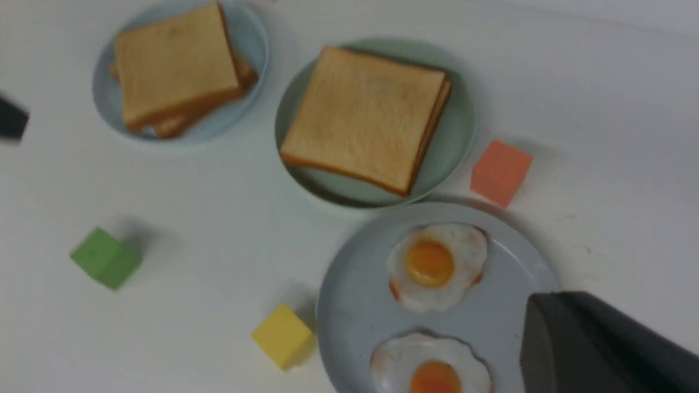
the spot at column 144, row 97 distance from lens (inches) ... 20.5
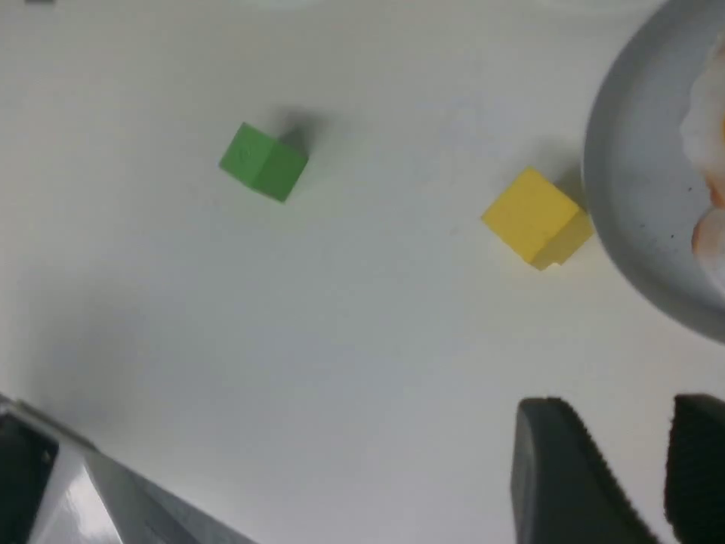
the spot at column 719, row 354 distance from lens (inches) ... 12.2
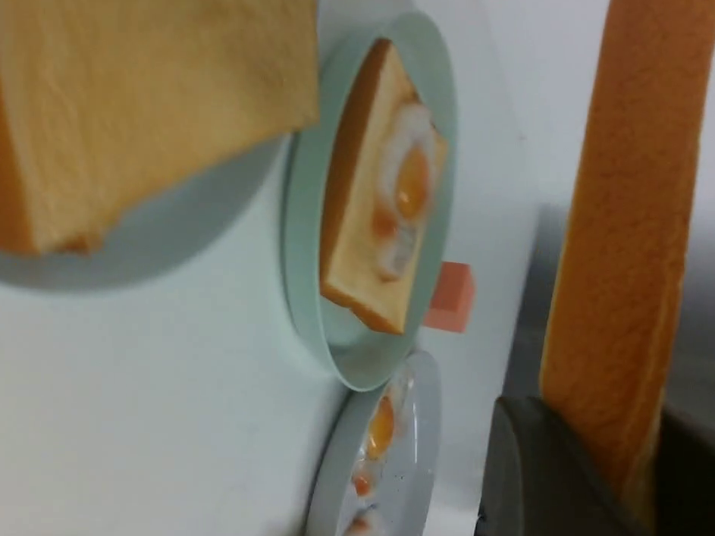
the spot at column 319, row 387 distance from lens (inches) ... 13.4
